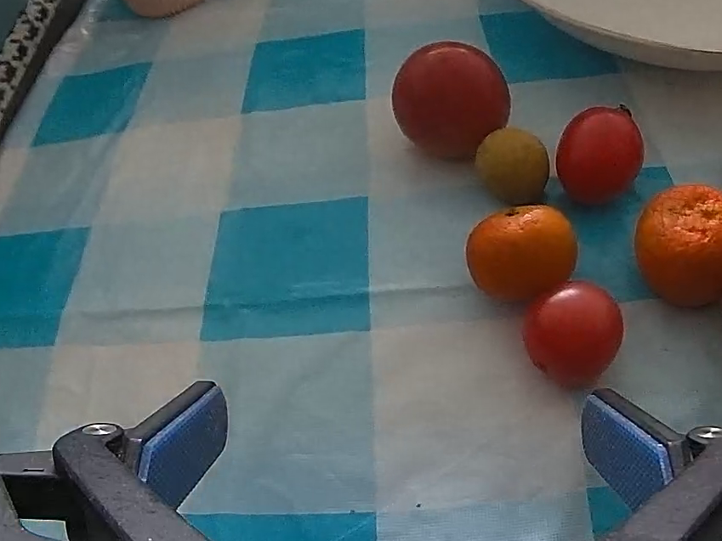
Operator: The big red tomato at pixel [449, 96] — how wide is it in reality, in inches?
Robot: roughly 1.6 inches
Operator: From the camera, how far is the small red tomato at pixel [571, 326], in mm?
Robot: It's about 165 millimeters away.
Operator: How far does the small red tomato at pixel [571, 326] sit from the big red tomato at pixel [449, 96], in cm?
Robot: The distance is about 9.4 centimeters.
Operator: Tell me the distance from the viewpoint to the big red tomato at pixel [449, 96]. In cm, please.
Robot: It's about 21.5 centimeters away.
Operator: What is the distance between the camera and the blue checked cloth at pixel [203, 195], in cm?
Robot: Depth: 23.8 centimeters.
